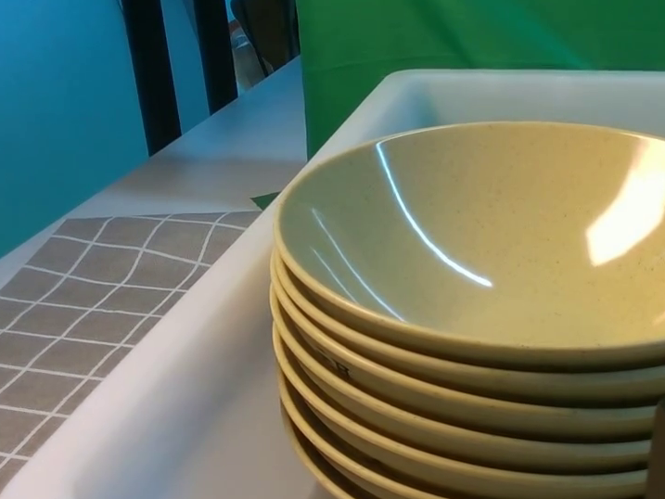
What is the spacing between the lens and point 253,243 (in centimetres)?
41.4

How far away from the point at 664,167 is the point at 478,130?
0.103 m

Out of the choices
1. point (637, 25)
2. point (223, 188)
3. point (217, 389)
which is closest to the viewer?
point (217, 389)

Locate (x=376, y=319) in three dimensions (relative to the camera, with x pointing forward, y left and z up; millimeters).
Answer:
(301, -16, -25)

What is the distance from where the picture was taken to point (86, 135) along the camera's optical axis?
7.615 feet

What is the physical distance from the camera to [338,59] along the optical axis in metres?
0.764

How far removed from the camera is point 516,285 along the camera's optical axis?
0.434 meters

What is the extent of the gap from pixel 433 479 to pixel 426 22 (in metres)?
0.500

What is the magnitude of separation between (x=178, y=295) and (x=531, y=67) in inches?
13.78

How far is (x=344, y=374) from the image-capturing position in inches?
12.88

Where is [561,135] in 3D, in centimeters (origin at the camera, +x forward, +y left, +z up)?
(45.1, -12.6, 6.3)

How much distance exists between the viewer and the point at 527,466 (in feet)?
0.946

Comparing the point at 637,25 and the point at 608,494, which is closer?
the point at 608,494

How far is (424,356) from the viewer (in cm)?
29.2

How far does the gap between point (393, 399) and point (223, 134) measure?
792mm

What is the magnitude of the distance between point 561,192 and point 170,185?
557 mm

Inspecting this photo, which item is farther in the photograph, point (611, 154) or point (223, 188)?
point (223, 188)

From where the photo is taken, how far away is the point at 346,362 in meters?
0.313

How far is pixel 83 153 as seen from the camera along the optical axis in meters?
2.300

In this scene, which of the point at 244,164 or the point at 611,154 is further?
the point at 244,164

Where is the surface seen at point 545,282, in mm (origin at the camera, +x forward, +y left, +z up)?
(429, -111, -17)

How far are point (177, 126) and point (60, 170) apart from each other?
3.421ft

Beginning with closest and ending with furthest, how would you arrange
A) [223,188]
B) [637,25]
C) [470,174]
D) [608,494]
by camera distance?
[608,494]
[470,174]
[637,25]
[223,188]
